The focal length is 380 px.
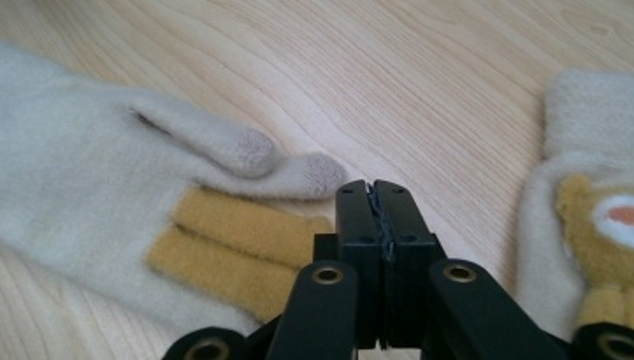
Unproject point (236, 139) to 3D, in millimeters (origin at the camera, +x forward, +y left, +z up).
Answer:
(156, 32, 16)

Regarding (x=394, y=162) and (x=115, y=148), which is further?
(x=394, y=162)

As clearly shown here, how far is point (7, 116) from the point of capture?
158 millimetres

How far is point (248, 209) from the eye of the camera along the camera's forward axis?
0.153 metres

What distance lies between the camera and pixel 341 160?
0.177 meters

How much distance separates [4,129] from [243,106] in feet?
0.312

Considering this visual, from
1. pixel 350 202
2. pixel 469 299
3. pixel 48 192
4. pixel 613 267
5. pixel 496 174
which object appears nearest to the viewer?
pixel 469 299

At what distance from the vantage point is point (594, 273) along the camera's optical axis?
0.130m

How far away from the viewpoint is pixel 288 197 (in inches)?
6.53

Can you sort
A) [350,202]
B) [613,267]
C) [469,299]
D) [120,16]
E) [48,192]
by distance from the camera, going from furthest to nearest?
1. [120,16]
2. [48,192]
3. [613,267]
4. [350,202]
5. [469,299]

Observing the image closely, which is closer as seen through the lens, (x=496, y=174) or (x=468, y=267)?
(x=468, y=267)

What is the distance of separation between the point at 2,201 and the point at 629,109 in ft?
0.862

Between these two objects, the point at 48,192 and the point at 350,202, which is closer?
the point at 350,202

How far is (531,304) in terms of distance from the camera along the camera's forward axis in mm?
143

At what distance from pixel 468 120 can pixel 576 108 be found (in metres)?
0.047

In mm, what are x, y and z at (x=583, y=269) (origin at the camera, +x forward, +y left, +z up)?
(134, -98, -33)

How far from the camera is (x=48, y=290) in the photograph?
5.97 inches

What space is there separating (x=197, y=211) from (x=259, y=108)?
66 millimetres

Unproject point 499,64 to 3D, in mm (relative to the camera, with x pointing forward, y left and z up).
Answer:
(204, -100, 63)

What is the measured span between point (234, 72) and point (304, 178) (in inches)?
3.02

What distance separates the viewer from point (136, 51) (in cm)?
21.0

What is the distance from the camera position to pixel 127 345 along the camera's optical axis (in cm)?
14.2

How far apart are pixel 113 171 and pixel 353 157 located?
0.099m
